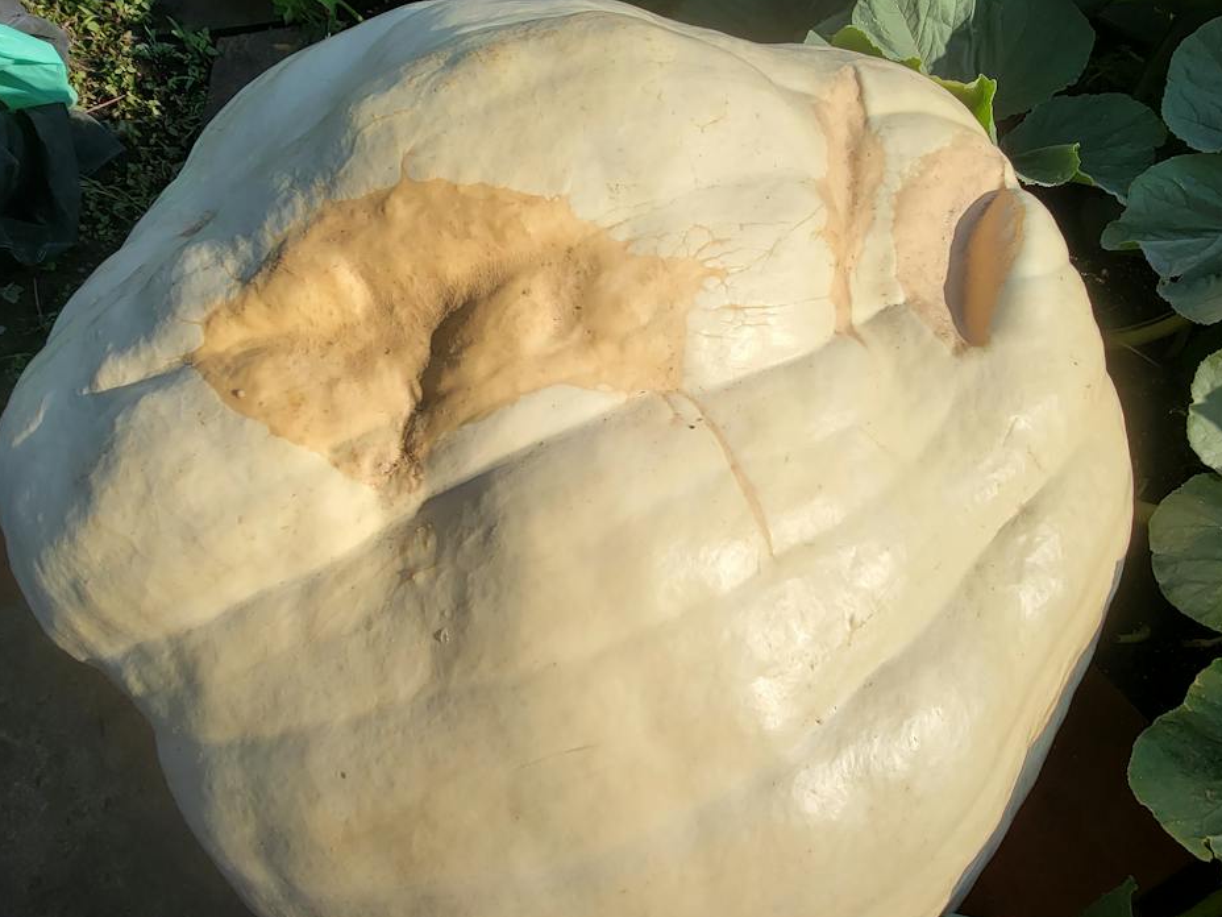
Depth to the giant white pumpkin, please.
95.4 cm
